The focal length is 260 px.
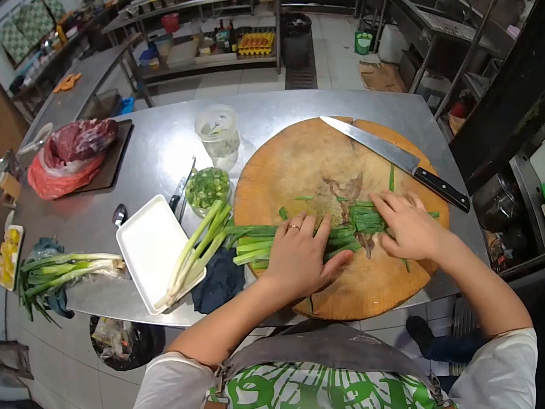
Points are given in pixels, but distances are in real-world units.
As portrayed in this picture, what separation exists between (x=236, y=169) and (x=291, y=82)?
1.596m

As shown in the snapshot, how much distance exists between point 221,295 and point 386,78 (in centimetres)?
207.2

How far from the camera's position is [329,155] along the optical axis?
0.464 meters

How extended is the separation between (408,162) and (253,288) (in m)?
0.363

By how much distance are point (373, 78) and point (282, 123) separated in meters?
1.657

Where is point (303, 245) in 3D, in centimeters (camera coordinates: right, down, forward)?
(4.1, 5.5, 33.1)

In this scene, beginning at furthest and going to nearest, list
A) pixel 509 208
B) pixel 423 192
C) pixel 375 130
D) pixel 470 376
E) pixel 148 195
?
pixel 509 208
pixel 148 195
pixel 375 130
pixel 423 192
pixel 470 376

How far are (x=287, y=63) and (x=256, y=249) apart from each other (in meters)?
1.937

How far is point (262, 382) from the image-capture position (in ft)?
0.634

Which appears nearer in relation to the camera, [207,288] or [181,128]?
[207,288]

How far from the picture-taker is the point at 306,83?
73.05 inches

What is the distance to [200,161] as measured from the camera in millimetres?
578

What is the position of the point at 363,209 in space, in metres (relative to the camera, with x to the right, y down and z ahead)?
(0.149, 0.008, 0.400)

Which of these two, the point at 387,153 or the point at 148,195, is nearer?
the point at 387,153

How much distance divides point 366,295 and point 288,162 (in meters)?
0.268

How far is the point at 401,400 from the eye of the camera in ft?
0.524

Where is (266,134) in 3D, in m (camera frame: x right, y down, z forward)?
(-0.016, -0.167, 0.595)

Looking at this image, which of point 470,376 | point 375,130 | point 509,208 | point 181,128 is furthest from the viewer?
point 509,208

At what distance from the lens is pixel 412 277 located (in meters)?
0.344

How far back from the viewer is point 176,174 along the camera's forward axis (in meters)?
0.557

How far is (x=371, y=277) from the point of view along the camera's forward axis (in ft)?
1.158

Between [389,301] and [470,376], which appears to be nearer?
[470,376]

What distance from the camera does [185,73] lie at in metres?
1.748
